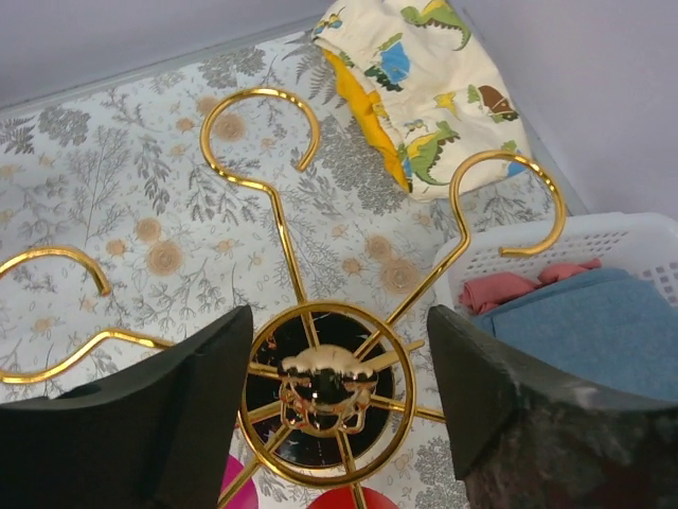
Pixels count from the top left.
The patterned cloth at (431, 84): which way does the white basket at (637, 243) have to move to get there, right or left? Return JSON.
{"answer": "left"}
If the white basket at (637, 243) is your reference, is the patterned cloth at (431, 84) up or down in this image? Return JSON.
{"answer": "up"}
